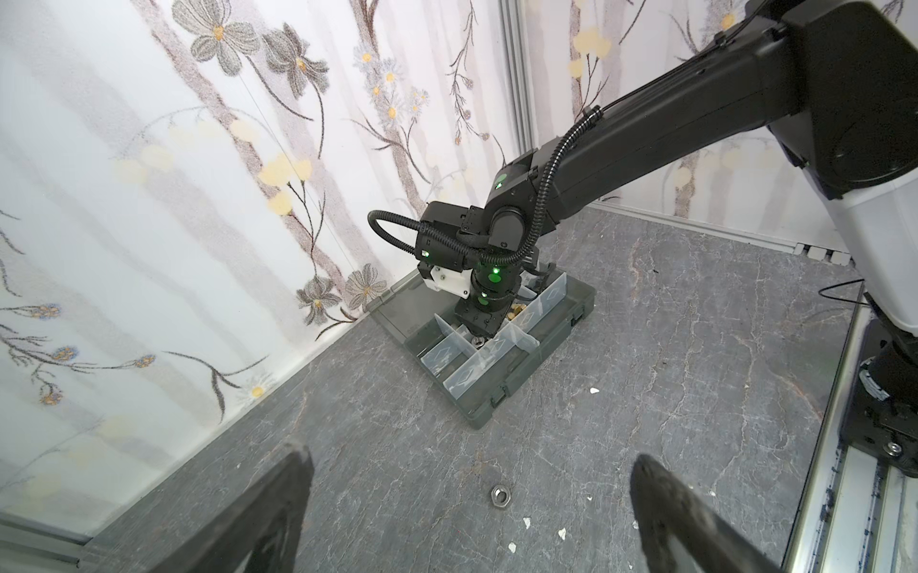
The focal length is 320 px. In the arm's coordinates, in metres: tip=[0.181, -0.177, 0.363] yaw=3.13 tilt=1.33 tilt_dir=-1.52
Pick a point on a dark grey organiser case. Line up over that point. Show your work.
Dark grey organiser case: at (526, 371)
Where the gripper would land: below the image
Gap right in the image ≈ 0.017 m
Gap up in the image ≈ 0.255 m
Image right, in the arm's axes = (cos(yaw), sin(yaw)) = (cos(3.13), sin(3.13)) = (-1.000, 0.012)
Image up, in the arm's axes = (-sin(yaw), cos(yaw)) = (-0.012, -1.000)
Move = gap right × image right + gap up × image up = 0.017 × (-1.000, 0.012) + 0.255 × (-0.012, -1.000) = (-0.020, -0.255) m
New position = tip + move = (0.181, -0.177) + (-0.020, -0.255) = (0.161, -0.432) m
Distance to move = √((-0.020)² + (-0.255)²) = 0.256 m
Lined up before moving (within 0.02 m)? 0.256 ≥ 0.02, so no
